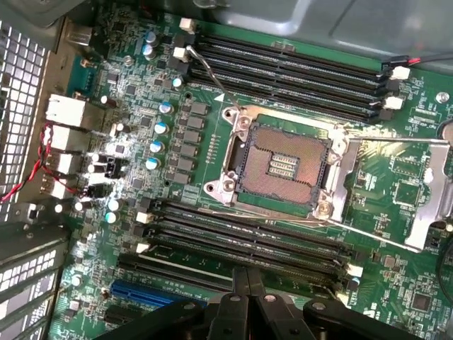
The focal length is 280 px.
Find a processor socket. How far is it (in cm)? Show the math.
Position in the image: (280, 166)
Edges: (245, 157), (322, 175)
Apparent size = sqrt((322 - 245)**2 + (175 - 157)**2) = 79 px
Physical size ~ 5.7 cm
Distance = focal length * physical size / apparent size = 280 * 5.7 / 79 = 20.2 cm
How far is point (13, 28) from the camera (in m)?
0.146
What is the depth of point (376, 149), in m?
0.201
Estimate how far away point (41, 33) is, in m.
0.164
